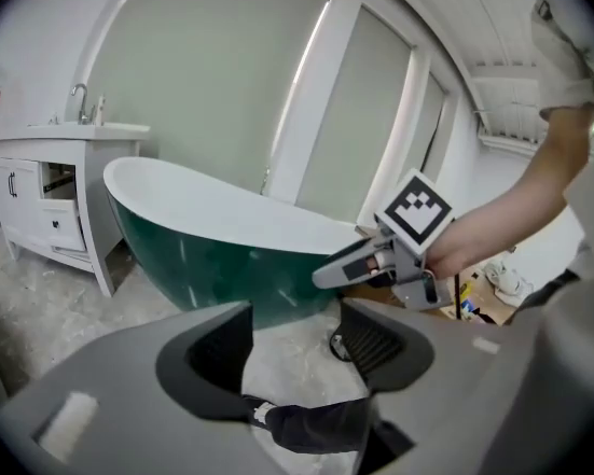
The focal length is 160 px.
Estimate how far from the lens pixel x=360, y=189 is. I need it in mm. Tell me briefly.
Approximately 1436 millimetres.

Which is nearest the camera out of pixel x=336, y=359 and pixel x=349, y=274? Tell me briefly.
Pixel x=349, y=274 is closer to the camera.

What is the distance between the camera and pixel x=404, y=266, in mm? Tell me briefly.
The camera is 156 millimetres from pixel x=404, y=266.

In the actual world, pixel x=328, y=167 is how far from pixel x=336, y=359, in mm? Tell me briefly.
Close to 1304 millimetres.

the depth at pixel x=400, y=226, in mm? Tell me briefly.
Around 148 millimetres.

